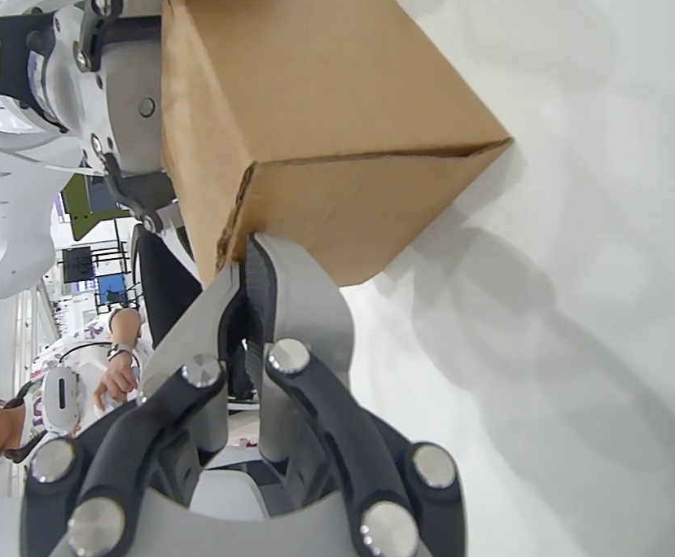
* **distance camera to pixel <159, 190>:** 6 inches.
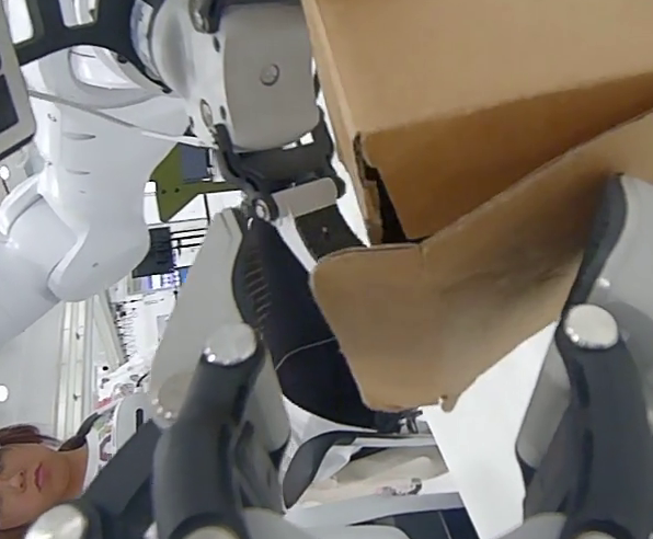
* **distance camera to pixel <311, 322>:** 32 inches.
